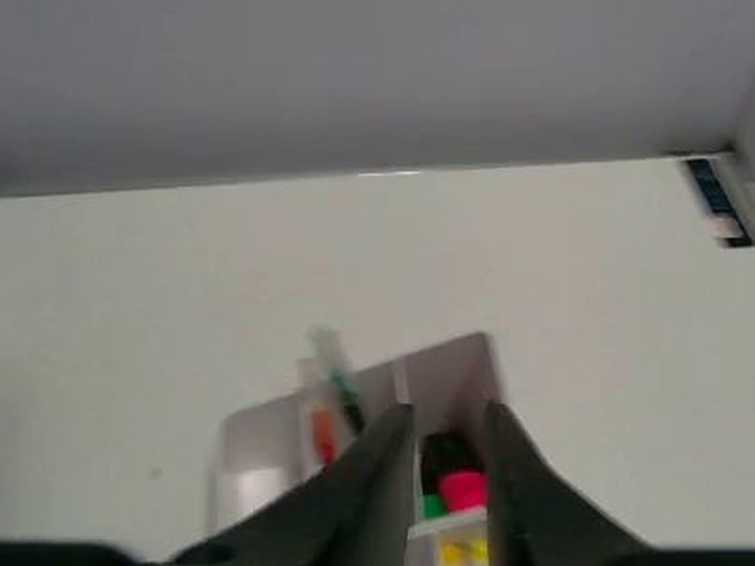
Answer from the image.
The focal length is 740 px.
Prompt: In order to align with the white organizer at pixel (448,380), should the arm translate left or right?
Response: left

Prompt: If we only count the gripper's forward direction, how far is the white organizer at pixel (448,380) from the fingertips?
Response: 0.173 m

